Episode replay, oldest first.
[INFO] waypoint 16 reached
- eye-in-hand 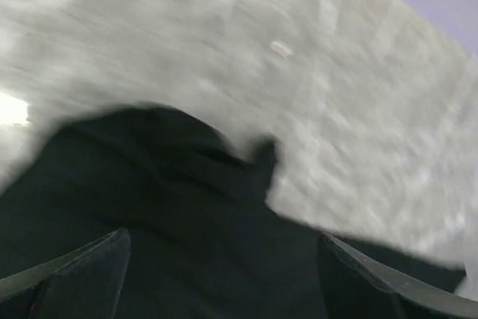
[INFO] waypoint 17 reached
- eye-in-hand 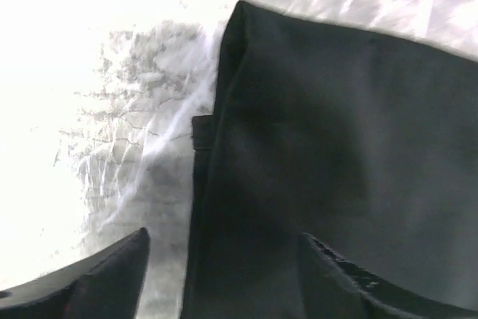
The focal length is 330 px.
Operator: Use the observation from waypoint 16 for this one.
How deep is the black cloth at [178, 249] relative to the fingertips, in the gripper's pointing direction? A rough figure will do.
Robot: 2 inches
